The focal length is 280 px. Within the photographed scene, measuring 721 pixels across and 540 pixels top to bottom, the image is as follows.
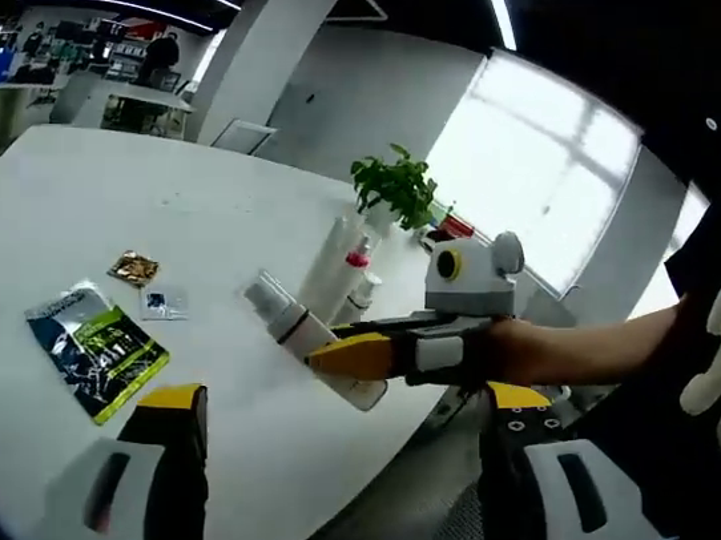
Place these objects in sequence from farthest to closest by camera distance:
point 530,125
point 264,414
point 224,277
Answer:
1. point 530,125
2. point 224,277
3. point 264,414

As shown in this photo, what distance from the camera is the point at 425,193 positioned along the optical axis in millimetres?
1127

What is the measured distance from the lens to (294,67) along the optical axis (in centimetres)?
244.5

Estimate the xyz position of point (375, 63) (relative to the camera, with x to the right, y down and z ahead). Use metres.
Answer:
(0.210, -2.365, 2.586)

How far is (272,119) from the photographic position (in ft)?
10.986

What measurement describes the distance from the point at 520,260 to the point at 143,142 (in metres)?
1.061

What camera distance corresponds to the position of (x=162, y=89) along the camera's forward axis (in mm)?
2380

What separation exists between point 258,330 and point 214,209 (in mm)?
362

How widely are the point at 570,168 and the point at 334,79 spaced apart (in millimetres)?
2787

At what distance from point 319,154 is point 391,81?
1194 millimetres

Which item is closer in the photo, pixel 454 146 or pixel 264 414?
pixel 264 414

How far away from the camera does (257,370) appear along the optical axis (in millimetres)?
298

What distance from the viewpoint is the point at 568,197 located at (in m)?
1.885

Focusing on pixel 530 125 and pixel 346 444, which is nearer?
pixel 346 444

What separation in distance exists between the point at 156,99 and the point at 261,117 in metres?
1.258

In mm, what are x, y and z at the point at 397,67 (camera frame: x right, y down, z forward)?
(436, -2219, 2485)

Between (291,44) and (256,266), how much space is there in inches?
117.20

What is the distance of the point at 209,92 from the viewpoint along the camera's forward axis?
6.906ft

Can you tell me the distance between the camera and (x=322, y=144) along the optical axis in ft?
9.887

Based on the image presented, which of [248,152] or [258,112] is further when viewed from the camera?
[258,112]

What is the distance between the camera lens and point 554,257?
2012 millimetres

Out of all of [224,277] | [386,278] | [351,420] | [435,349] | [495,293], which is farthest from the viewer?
[386,278]

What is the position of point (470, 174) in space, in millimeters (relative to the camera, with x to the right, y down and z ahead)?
(1019, -863, 2341)
